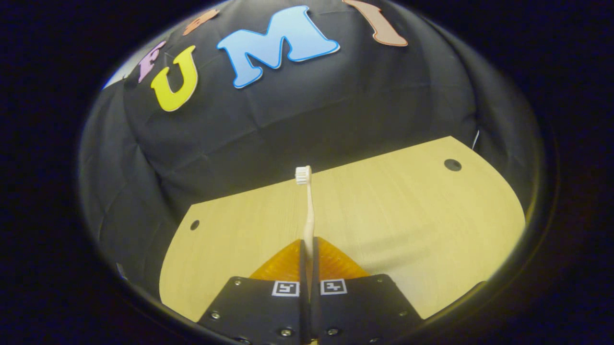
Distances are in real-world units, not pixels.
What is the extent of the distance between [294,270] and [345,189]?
12.18 inches

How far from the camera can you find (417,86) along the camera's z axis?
1.096 ft

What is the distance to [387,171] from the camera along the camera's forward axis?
1.220 feet

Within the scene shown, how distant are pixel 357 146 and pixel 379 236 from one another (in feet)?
1.123

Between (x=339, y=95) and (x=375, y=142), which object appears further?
(x=375, y=142)

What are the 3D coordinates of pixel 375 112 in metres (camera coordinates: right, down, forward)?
(0.211, -0.225, 0.409)

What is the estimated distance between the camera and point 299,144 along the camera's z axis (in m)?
0.487

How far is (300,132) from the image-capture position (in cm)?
45.8

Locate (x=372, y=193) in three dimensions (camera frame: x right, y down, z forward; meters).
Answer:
(0.148, 0.044, 0.331)

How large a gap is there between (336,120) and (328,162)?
167 millimetres

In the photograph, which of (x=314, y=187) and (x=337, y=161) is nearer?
(x=314, y=187)

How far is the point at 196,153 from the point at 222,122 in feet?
0.680

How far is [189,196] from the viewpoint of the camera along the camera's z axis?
0.673 meters

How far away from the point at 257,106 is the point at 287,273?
47.6cm

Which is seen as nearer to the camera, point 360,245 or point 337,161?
point 360,245

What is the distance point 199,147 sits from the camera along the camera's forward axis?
1.627 feet

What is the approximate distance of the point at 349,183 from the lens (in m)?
0.389

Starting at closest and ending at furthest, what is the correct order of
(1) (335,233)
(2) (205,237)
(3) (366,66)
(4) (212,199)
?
(1) (335,233), (3) (366,66), (2) (205,237), (4) (212,199)

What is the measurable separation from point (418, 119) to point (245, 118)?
0.592 m

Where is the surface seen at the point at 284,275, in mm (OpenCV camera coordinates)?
(-15, 72, 79)

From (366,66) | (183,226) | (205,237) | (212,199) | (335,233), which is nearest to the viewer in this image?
(335,233)

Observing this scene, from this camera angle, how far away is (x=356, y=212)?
303 mm

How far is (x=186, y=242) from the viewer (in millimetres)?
368
